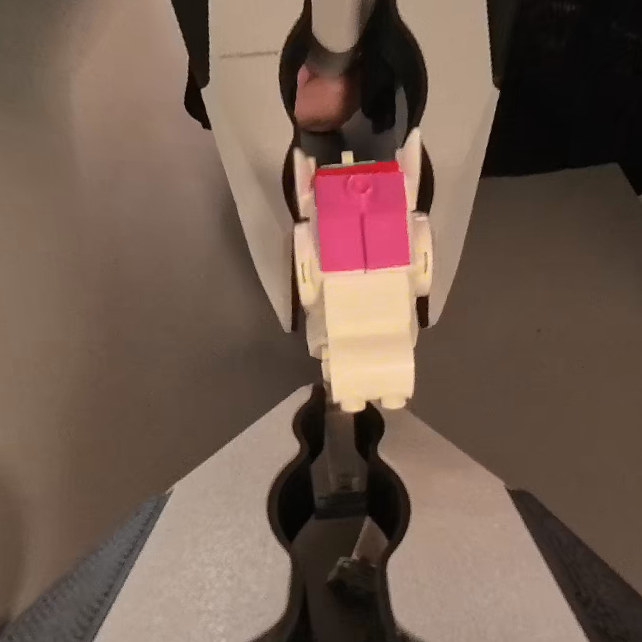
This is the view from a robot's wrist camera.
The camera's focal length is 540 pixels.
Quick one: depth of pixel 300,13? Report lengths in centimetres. Approximately 16.1 cm.
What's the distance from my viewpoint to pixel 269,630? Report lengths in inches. It's about 2.5 in away.
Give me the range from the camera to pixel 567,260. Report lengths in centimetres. About 25.0 cm from the camera.
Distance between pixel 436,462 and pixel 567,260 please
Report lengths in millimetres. Roughly 183 mm.
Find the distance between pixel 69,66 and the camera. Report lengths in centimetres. Depth: 26.1 cm.
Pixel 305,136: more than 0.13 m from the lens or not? Yes.
